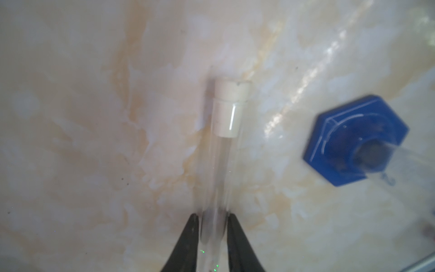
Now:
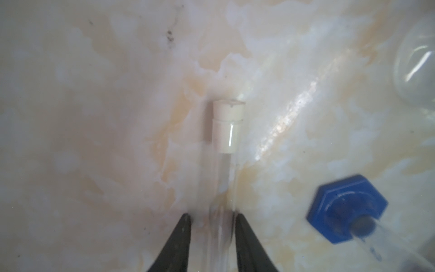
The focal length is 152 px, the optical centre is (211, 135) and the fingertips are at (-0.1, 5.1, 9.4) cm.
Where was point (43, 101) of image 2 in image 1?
out of view
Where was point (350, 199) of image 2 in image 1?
[357, 124]
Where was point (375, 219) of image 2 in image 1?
[391, 144]
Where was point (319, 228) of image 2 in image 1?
[318, 168]
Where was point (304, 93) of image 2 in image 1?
out of view
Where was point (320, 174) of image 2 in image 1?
[319, 98]
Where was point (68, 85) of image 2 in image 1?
out of view
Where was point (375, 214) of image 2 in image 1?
[391, 140]
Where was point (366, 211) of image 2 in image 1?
[378, 135]
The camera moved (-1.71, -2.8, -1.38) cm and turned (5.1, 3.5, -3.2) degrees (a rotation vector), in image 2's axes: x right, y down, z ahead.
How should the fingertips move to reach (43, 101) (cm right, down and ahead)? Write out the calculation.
In image 1: out of view, so can't triangulate
Estimated depth: about 8.0 cm
Right of the camera = (x - centre x) * depth / focal length = (43 - 211) * 8.0 / 152 = -8.8 cm
Down from the camera = (y - centre y) * depth / focal length = (101 - 135) * 8.0 / 152 = -1.8 cm
From the fingertips = (right, down, depth) - fingertips = (-8.8, -1.8, 8.0) - (-0.1, 5.1, 9.4) = (-8.7, -6.9, -1.4) cm
Is that point where the fingertips would close? no
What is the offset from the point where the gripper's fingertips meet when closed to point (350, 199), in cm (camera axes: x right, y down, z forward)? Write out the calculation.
In image 1: (357, 124)
Lens distortion: small, but non-square pixels can throw off triangulation
Estimated depth: about 8.4 cm
Right of the camera: about 7.7 cm
Down from the camera: about 3.3 cm
From the fingertips = (right, down, depth) - fingertips = (7.7, 3.3, 8.4) - (-0.1, 5.1, 9.4) = (7.8, -1.8, -1.0) cm
Is that point where the fingertips would close? no
